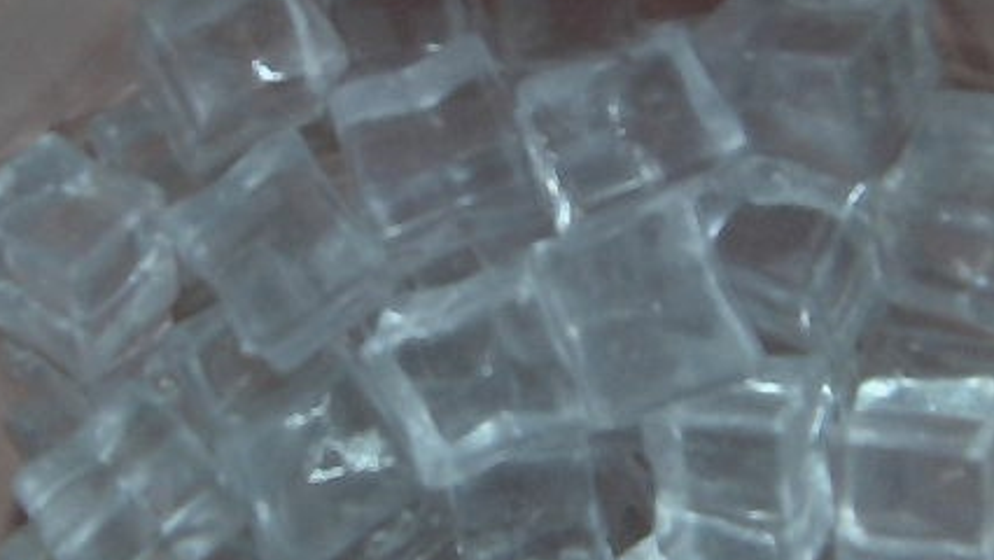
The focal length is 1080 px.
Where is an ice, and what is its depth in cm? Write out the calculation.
Location: (621, 124)
Endpoints: (531, 158), (710, 84)
Apparent size = sqrt((710 - 531)^2 + (158 - 84)^2) = 194 px
True size ≈ 2.6 cm
Depth = focal length * true size / apparent size = 1080 * 2.6 / 194 = 14.5 cm
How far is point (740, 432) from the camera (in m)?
0.15
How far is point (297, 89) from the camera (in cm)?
14.9
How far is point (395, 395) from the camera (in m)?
0.15
